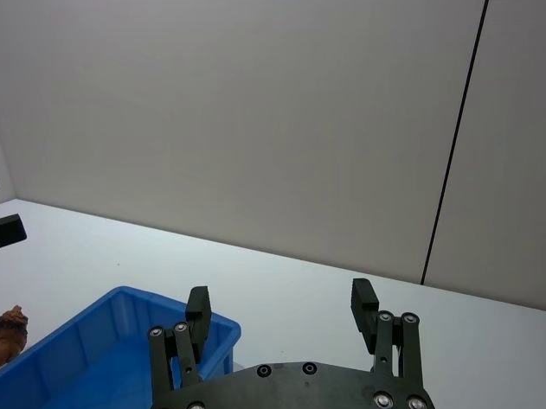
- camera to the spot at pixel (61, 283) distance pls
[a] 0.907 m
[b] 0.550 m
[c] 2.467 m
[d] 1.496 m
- b
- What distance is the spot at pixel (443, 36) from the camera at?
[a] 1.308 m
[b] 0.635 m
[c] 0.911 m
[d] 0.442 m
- d
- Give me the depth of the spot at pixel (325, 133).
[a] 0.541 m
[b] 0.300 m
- a
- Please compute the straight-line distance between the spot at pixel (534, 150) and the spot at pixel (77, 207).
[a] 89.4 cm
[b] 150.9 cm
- a
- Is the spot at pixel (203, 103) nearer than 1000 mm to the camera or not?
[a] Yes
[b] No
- a
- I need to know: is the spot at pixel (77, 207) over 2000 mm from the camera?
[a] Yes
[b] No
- b
